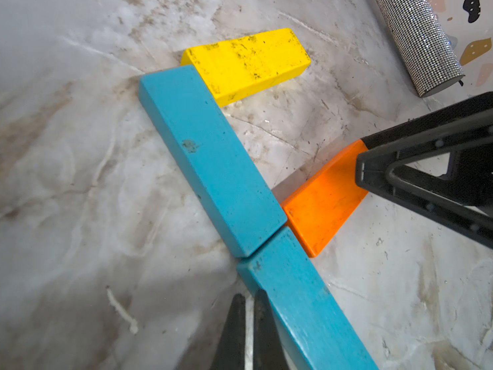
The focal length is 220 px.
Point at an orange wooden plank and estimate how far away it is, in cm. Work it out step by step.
Location: (319, 207)
Opposite edges: (314, 174), (350, 215)
Size in pixels = sqrt((350 - 314)^2 + (215 - 174)^2) = 55 px
Real size: about 3.0 cm
Depth = focal length * real size / size in pixels = 220 * 3.0 / 55 = 12.0 cm
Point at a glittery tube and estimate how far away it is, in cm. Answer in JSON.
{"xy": [423, 45], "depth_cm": 23.9}
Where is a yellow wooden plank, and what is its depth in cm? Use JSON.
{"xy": [242, 66], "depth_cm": 12.4}
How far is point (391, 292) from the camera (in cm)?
14.5
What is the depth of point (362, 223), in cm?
15.1
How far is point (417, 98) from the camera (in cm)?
25.5
